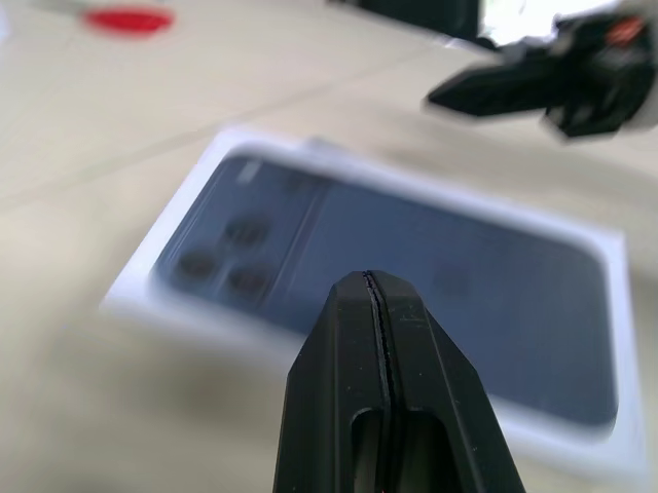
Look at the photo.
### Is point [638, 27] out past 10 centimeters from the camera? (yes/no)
yes

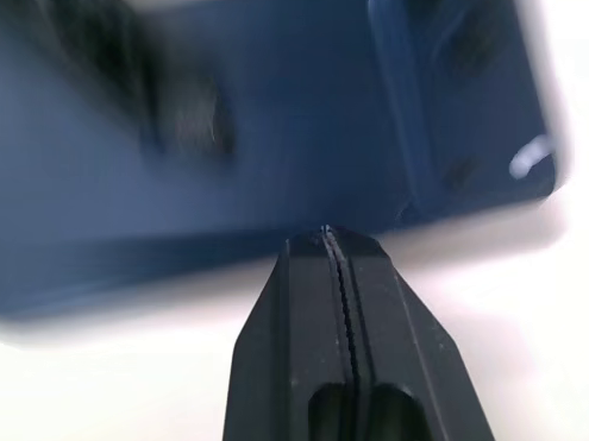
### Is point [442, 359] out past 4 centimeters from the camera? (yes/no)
yes

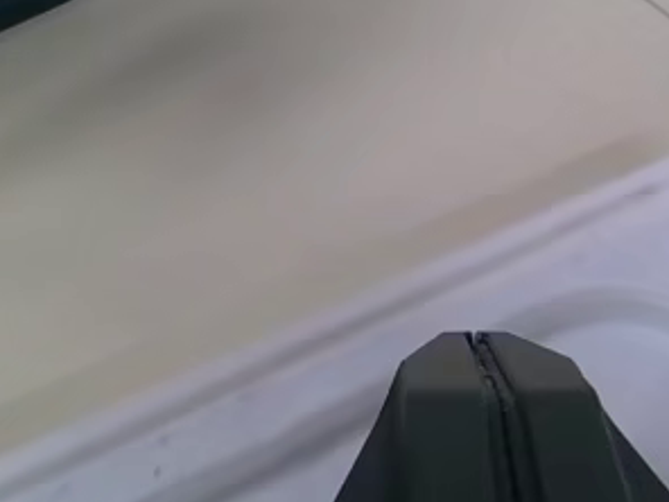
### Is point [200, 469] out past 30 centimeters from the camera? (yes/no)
no

